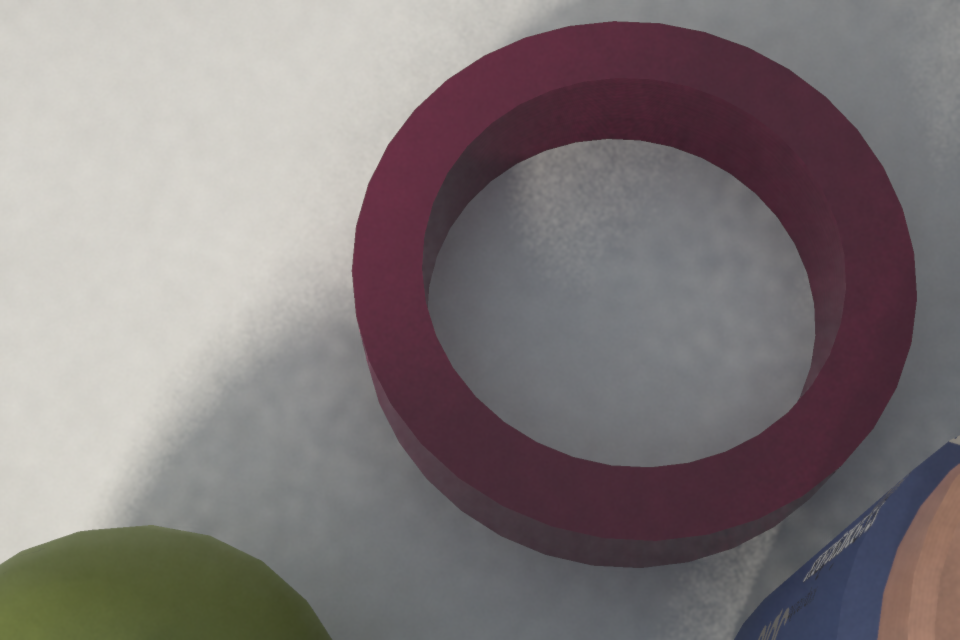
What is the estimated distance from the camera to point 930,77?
285mm

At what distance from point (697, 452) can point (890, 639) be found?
0.118 metres

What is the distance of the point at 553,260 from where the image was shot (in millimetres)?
270

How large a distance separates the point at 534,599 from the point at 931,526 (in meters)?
0.119

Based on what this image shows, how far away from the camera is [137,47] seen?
0.946ft

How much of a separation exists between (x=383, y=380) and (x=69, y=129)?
0.096 meters

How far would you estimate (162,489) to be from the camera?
25.4 cm

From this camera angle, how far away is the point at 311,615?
0.676 feet

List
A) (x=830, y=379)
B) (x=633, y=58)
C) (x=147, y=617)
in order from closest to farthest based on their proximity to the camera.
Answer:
(x=147, y=617) < (x=830, y=379) < (x=633, y=58)

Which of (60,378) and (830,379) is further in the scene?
(60,378)

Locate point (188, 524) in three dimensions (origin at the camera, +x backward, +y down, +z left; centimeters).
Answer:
(-25.1, 3.8, 5.4)

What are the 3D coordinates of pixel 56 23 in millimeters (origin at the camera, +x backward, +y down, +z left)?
(-291, -63, 91)

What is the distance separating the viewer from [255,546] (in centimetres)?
25.0

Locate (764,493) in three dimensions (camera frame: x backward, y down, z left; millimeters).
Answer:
(-229, 29, -48)

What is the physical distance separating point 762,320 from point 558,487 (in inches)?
2.46

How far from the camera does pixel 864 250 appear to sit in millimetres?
245

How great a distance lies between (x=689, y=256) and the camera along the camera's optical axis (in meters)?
0.271

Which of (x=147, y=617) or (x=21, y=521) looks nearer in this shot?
(x=147, y=617)

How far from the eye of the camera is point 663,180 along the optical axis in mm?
277

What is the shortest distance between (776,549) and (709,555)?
12 millimetres

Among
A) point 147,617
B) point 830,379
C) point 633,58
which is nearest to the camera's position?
point 147,617

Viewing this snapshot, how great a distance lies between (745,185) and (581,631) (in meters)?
0.096
